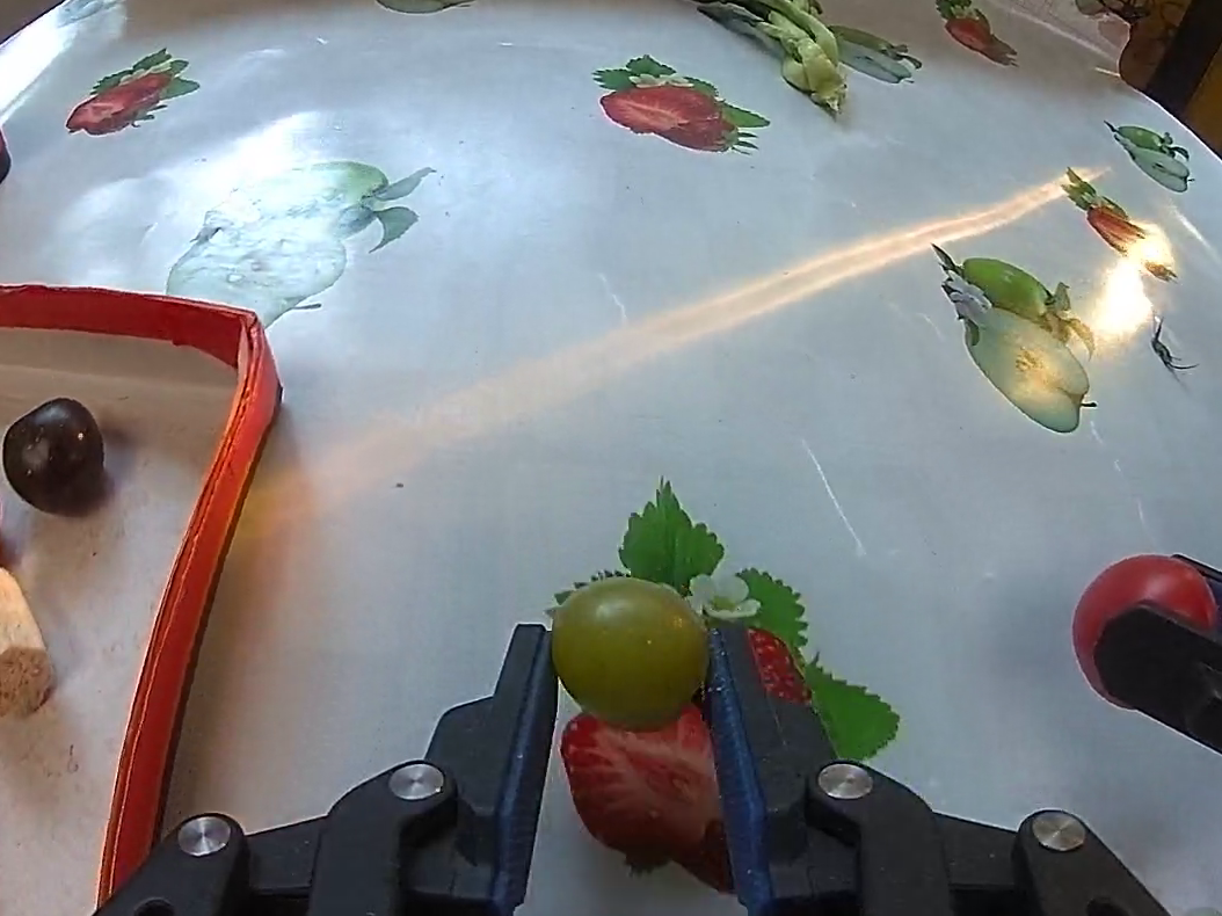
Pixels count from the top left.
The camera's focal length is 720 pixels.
For the red-rimmed tray located at (x=80, y=336) to get to the green tomato located at (x=627, y=640), it must be dragged across the image to the right.
the on-screen vertical direction for getting the red-rimmed tray located at (x=80, y=336) to the green tomato located at (x=627, y=640) is down
Which way the red-rimmed tray located at (x=80, y=336) moves to reach the red tomato located at (x=1169, y=582), left or right in the image: right.
The red-rimmed tray located at (x=80, y=336) is the target; the vertical direction the red tomato located at (x=1169, y=582) needs to travel in the image is up.
